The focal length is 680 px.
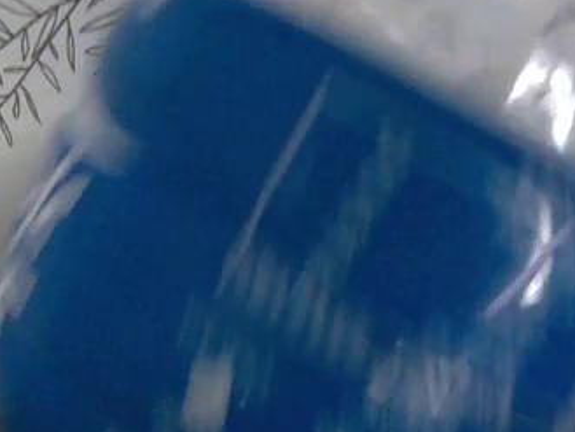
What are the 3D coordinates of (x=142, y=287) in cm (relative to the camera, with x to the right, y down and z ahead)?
(-1.5, 0.8, 7.1)

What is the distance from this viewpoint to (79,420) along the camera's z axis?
0.231 ft

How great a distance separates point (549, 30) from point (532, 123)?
1.5 centimetres

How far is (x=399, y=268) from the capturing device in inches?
2.99

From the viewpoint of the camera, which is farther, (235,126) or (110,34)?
(110,34)

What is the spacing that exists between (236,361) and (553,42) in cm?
7.6

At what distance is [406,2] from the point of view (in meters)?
0.107

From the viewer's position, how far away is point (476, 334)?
77 mm

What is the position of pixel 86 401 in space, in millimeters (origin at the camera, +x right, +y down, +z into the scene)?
(-21, 19, 70)

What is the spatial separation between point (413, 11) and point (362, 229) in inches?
1.87

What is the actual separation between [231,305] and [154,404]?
0.042ft

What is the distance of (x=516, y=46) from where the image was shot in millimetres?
111

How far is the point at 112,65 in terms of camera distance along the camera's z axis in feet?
0.310

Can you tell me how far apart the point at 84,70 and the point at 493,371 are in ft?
0.233

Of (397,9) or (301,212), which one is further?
(397,9)

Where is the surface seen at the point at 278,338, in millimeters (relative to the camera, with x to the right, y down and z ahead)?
(-1, 13, 71)

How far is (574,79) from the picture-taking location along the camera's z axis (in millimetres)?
113

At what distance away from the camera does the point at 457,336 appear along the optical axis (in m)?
0.076

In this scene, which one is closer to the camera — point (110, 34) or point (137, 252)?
point (137, 252)

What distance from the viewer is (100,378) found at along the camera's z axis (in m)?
0.070
